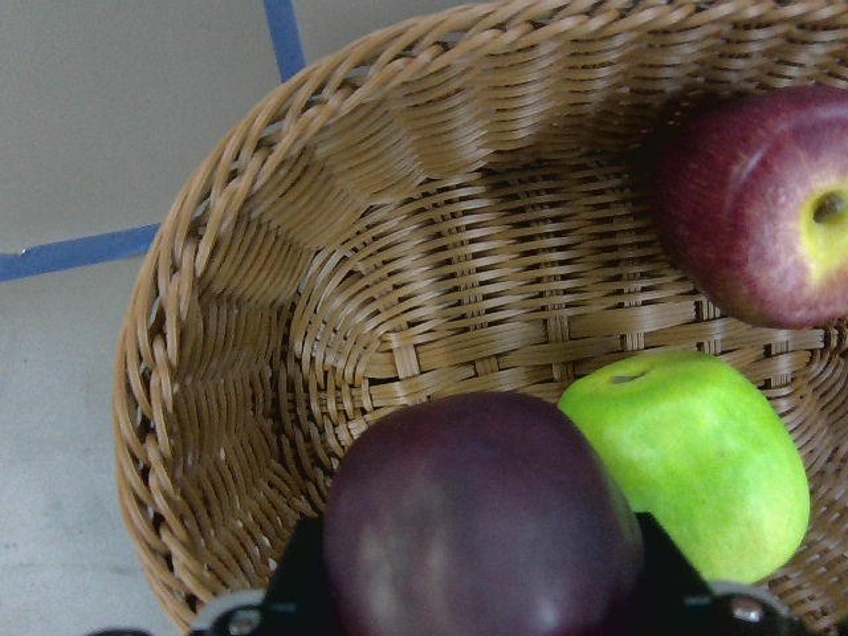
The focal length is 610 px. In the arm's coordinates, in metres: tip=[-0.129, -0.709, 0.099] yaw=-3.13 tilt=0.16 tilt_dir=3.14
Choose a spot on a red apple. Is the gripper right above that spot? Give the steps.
Red apple: pixel (755, 212)
Spot straight below the gripper: (421, 444)
Gap right in the picture ≈ 0.097 m
Gap up in the picture ≈ 0.086 m
Picture right, in the arm's axes = (cos(yaw), sin(yaw)) = (cos(-3.13), sin(-3.13)) = (-1.000, -0.012)
Picture up, in the arm's axes = (-sin(yaw), cos(yaw)) = (0.012, -1.000)
Move = gap right × picture right + gap up × picture up = 0.097 × (-1.000, -0.012) + 0.086 × (0.012, -1.000) = (-0.096, -0.087) m
New position = tip + move = (-0.129, -0.709) + (-0.096, -0.087) = (-0.225, -0.796) m
Length of the move = √((-0.096)² + (-0.087)²) = 0.130 m
Lined up (within 0.02 m)? 0.130 ≥ 0.02, so no
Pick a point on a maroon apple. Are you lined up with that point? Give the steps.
Maroon apple: pixel (478, 517)
Spot straight below the gripper: (421, 444)
Gap right in the picture ≈ -0.006 m (measured in the arm's xy plane; from this camera angle, the point appears right of the landing spot)
Gap up in the picture ≈ 0.021 m (measured in the arm's xy plane; from this camera angle, the point appears below the landing spot)
Picture right, in the arm's axes = (cos(yaw), sin(yaw)) = (cos(-3.13), sin(-3.13)) = (-1.000, -0.012)
Picture up, in the arm's axes = (-sin(yaw), cos(yaw)) = (0.012, -1.000)
Move = gap right × picture right + gap up × picture up = -0.006 × (-1.000, -0.012) + 0.021 × (0.012, -1.000) = (0.006, -0.021) m
New position = tip + move = (-0.129, -0.709) + (0.006, -0.021) = (-0.123, -0.730) m
Length of the move = √(0.006² + (-0.021)²) = 0.022 m
Lined up (within 0.02 m)? 0.022 ≥ 0.02, so no
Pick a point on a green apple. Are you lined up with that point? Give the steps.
Green apple: pixel (704, 464)
Spot straight below the gripper: (421, 444)
Gap right in the picture ≈ 0.077 m
Gap up in the picture ≈ 0.009 m (measured in the arm's xy plane; from this camera angle, the point appears below the landing spot)
Picture right, in the arm's axes = (cos(yaw), sin(yaw)) = (cos(-3.13), sin(-3.13)) = (-1.000, -0.012)
Picture up, in the arm's axes = (-sin(yaw), cos(yaw)) = (0.012, -1.000)
Move = gap right × picture right + gap up × picture up = 0.077 × (-1.000, -0.012) + 0.009 × (0.012, -1.000) = (-0.077, -0.010) m
New position = tip + move = (-0.129, -0.709) + (-0.077, -0.010) = (-0.206, -0.719) m
Length of the move = √((-0.077)² + (-0.010)²) = 0.078 m
Lined up (within 0.02 m)? 0.078 ≥ 0.02, so no
